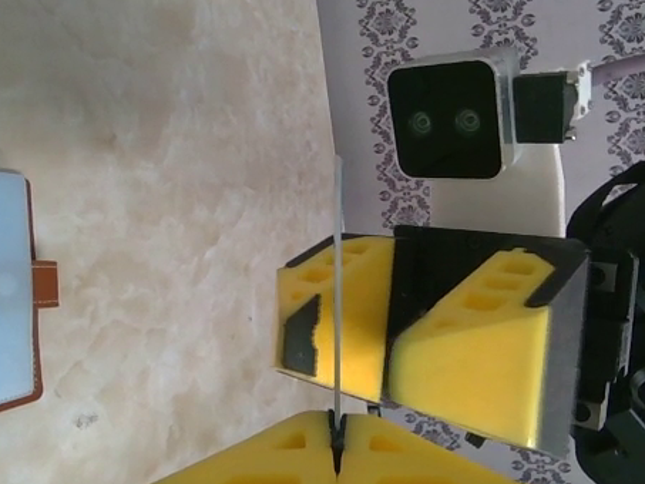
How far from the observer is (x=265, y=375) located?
47.2 cm

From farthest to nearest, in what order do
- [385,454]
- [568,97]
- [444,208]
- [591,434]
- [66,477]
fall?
1. [66,477]
2. [591,434]
3. [444,208]
4. [568,97]
5. [385,454]

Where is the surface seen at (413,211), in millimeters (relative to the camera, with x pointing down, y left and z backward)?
(-38, -113, -692)

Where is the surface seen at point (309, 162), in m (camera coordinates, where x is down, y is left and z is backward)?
(-0.084, 0.013, -0.597)

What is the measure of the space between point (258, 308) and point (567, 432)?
0.340 m

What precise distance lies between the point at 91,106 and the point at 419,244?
0.209 m

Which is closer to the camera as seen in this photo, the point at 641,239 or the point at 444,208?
the point at 444,208

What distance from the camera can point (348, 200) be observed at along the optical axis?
71.6 centimetres

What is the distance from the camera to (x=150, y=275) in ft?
1.137

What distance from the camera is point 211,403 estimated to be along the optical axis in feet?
1.303

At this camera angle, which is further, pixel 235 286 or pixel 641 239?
pixel 235 286

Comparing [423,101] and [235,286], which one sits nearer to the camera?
[423,101]

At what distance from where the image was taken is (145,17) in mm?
360

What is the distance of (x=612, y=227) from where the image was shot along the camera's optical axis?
237 mm

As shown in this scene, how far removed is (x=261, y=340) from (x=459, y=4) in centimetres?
44.6

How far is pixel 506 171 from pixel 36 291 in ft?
0.672

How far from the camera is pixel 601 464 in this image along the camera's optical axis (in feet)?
0.828

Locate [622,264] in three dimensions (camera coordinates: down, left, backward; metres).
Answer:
(0.007, -0.098, -0.180)

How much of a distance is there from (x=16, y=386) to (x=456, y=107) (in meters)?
0.211

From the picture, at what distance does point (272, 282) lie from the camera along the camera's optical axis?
497 millimetres

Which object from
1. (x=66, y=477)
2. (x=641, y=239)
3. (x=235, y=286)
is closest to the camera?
(x=641, y=239)

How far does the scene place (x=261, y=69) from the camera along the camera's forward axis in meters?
0.507

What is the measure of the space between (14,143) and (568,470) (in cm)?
64.7
